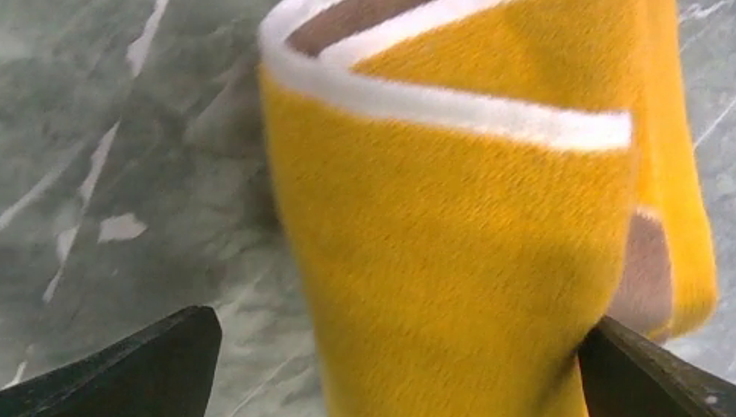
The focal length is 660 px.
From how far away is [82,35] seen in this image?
123 millimetres

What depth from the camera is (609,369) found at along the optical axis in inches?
4.70

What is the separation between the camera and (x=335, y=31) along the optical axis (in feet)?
0.451

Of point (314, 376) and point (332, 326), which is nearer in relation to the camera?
point (332, 326)

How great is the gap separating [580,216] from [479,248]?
0.74 inches

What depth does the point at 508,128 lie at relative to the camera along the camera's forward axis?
0.360ft

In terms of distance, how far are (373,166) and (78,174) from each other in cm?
6.1

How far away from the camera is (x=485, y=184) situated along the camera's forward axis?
0.371 feet

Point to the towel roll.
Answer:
[464,271]

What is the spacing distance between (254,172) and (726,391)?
10.6cm

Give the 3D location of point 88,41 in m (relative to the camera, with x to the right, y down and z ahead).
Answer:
(-0.050, -0.030, 0.124)

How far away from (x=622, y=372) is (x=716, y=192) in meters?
0.184

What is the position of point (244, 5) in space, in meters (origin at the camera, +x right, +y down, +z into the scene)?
(-0.024, -0.040, 0.134)

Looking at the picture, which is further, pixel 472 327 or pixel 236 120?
pixel 236 120

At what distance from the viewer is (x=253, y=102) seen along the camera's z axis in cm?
14.5

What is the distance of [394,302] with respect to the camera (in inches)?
4.85

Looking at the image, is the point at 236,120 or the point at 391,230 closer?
the point at 391,230

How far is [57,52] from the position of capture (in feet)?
0.401
